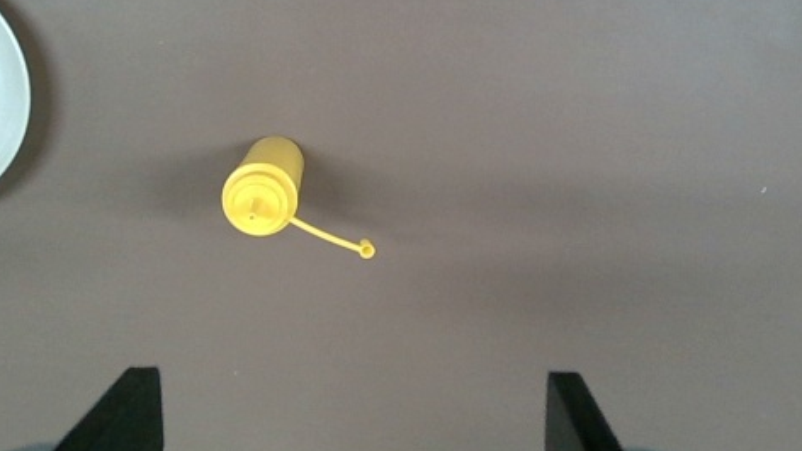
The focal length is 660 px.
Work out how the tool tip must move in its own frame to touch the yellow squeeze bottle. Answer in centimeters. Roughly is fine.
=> left 8, up 0, forward 25
